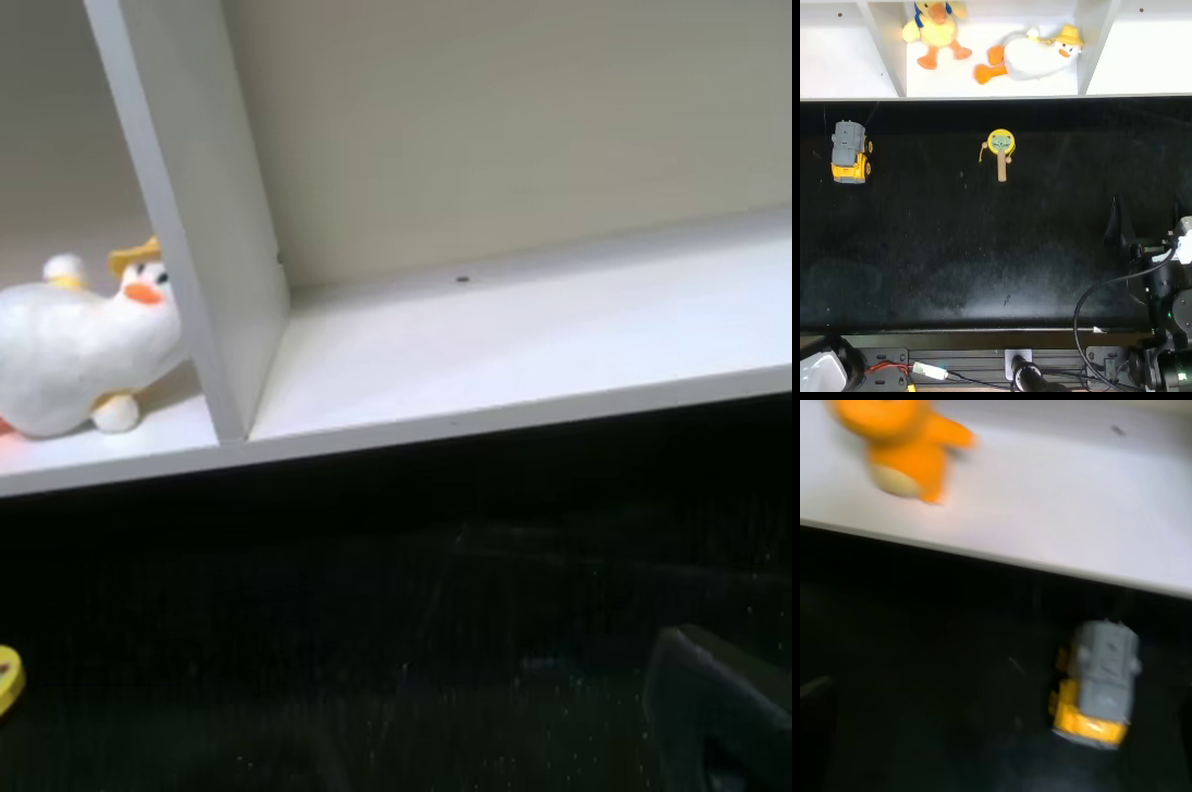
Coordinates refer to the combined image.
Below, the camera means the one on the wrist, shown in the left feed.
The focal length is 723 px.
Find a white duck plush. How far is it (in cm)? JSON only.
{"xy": [73, 354], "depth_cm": 33.5}
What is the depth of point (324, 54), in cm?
41.7
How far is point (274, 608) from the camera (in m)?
0.349
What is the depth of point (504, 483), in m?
0.395
